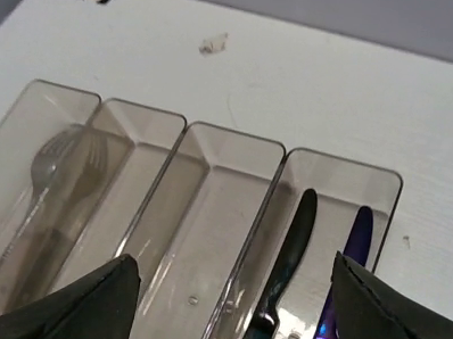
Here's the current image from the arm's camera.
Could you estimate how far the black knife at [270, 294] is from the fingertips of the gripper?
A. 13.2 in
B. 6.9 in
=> B. 6.9 in
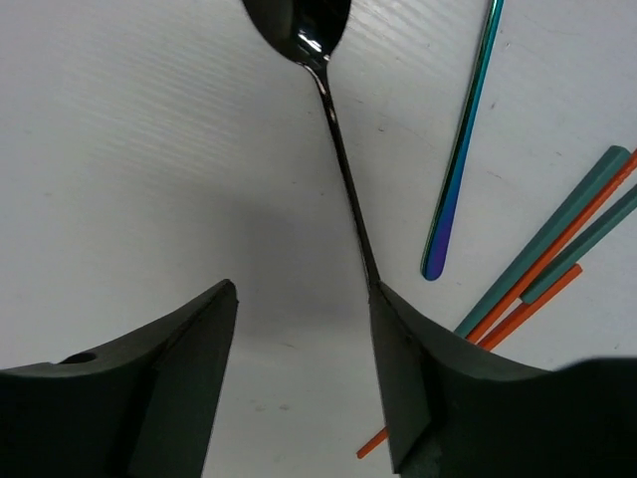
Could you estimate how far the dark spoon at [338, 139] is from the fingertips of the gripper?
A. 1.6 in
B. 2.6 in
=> B. 2.6 in
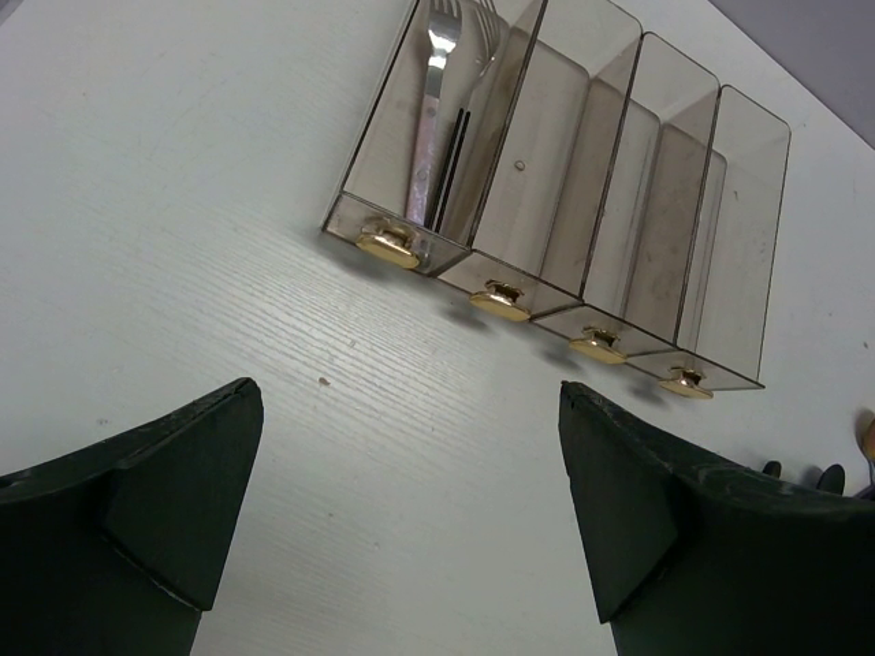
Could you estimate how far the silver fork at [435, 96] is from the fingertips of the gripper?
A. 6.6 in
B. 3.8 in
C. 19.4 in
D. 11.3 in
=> D. 11.3 in
